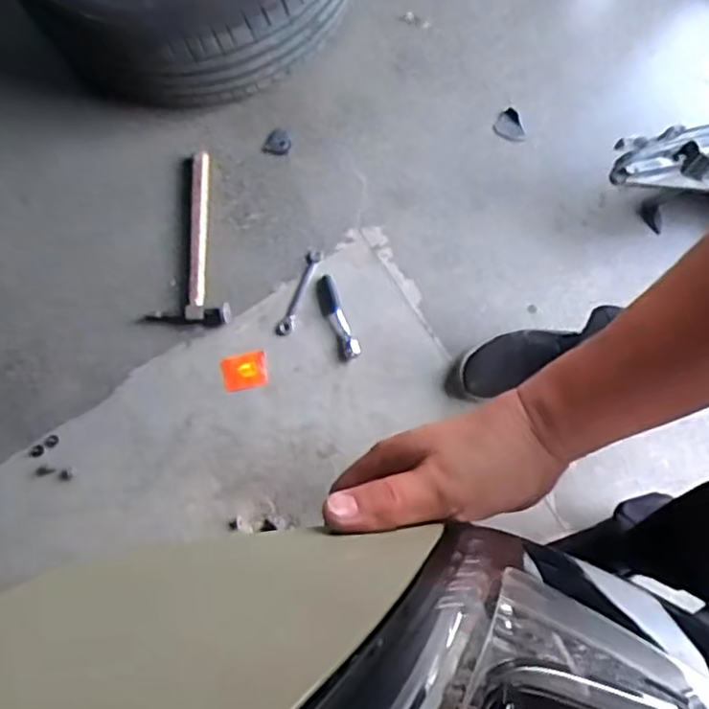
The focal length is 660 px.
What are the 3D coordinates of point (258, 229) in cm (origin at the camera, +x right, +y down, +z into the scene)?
(-17.2, -22.3, 118.5)

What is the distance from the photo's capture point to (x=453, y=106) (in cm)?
120.1

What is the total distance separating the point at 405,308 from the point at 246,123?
0.452 meters

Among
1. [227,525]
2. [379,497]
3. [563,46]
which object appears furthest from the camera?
[563,46]

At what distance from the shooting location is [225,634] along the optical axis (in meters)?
0.447

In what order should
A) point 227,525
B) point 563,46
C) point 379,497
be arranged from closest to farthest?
point 379,497 → point 227,525 → point 563,46

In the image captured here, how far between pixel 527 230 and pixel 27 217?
88.2cm

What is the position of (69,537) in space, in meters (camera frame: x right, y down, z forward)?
(-0.486, 0.313, 1.131)

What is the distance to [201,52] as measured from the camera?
107.2 centimetres

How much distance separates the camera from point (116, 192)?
1213 mm

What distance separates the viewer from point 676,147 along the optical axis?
102.2 centimetres

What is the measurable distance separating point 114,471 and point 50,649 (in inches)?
29.84

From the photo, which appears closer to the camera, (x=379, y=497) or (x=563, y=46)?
(x=379, y=497)

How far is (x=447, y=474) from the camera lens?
341 millimetres

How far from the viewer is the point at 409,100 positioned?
47.44 inches

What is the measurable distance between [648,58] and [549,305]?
531 millimetres

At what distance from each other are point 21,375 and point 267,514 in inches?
19.88

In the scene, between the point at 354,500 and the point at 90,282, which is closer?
the point at 354,500

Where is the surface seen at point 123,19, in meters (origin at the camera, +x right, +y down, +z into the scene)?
(-0.367, -0.532, 1.054)

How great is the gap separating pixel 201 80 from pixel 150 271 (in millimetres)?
343

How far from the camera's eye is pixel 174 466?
1.141 m

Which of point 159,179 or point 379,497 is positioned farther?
point 159,179

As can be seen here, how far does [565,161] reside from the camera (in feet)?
3.928
